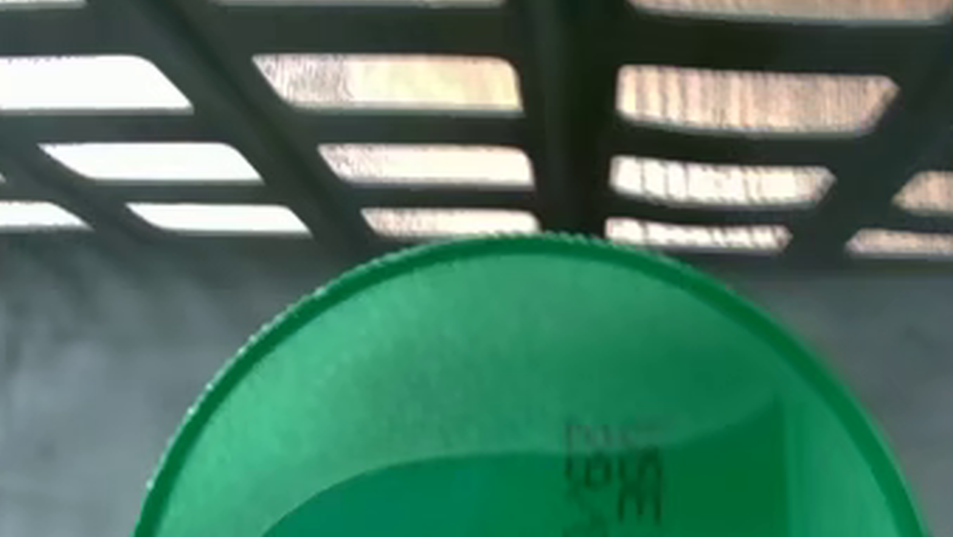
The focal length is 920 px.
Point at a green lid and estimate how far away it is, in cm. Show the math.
Pixel: (529, 535)
Edge pixels: (147, 499), (909, 499)
Size in the image = 909 − 147 = 762 px
Actual size ≈ 5.8 cm
Depth = focal length × actual size ÷ size in the image = 920 × 5.8 ÷ 762 = 7.0 cm
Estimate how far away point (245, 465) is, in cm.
7.0
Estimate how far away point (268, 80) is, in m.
0.092
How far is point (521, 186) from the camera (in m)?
0.118
